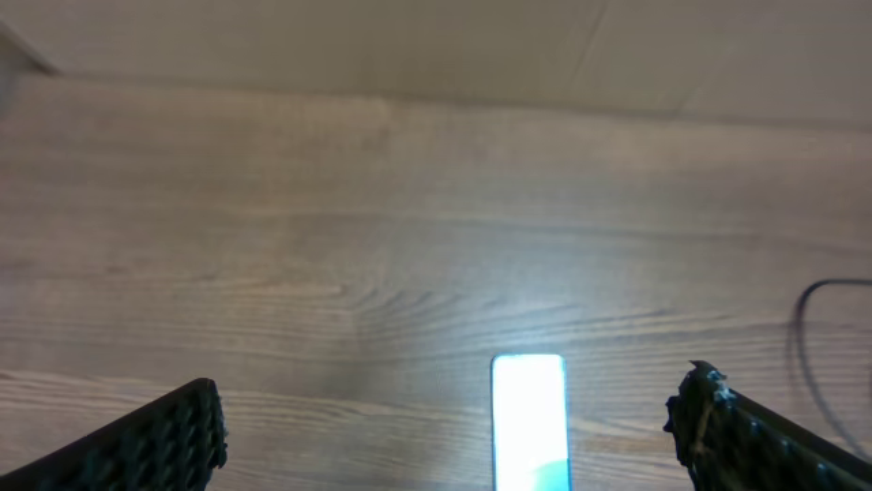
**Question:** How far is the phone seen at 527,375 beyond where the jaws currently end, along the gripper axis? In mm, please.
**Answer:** The phone seen at 527,375: 294 millimeters.

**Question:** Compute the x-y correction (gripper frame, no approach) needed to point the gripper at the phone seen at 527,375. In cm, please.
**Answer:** Move the gripper 10 centimeters to the right and 26 centimeters down.

